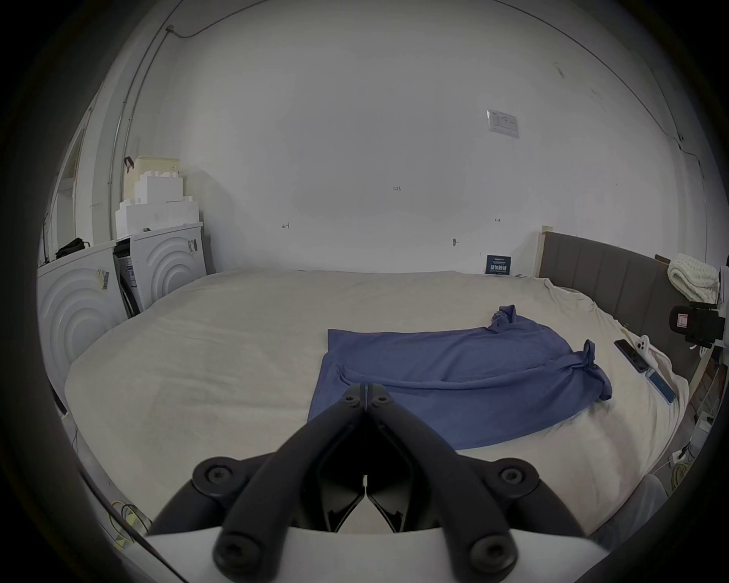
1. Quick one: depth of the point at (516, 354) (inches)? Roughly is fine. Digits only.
16
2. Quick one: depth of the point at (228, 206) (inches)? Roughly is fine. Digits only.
46
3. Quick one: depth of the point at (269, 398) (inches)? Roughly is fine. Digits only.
13
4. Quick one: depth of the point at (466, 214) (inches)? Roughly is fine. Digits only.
43
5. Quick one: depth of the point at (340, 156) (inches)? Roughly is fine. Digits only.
41
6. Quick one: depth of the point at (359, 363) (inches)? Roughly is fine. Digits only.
17
